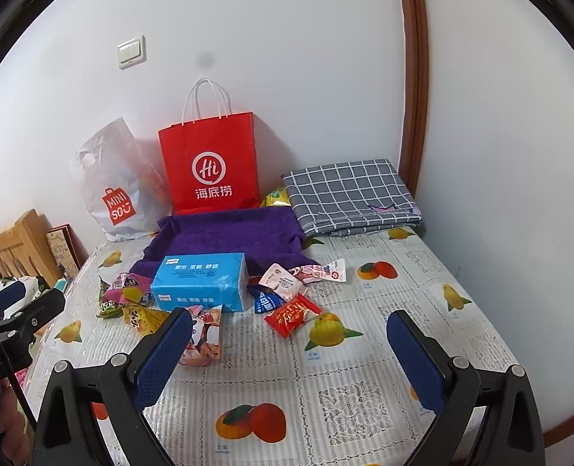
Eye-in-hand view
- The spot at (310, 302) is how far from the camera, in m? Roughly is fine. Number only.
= 0.38
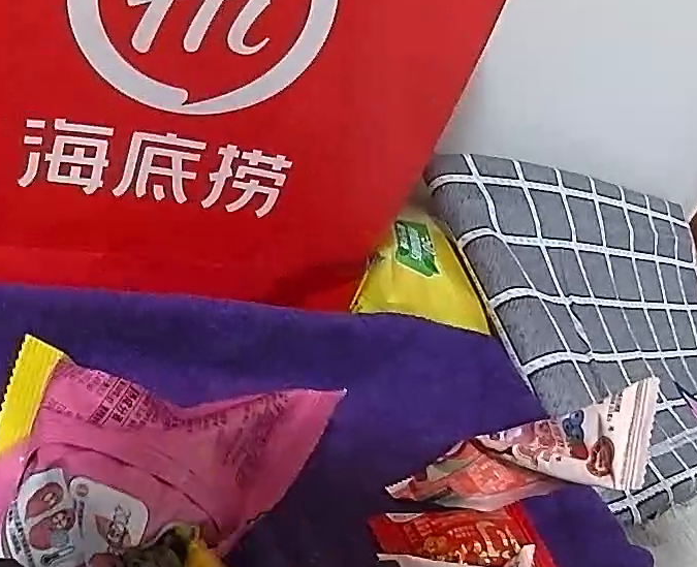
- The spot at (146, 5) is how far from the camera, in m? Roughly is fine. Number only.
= 0.17
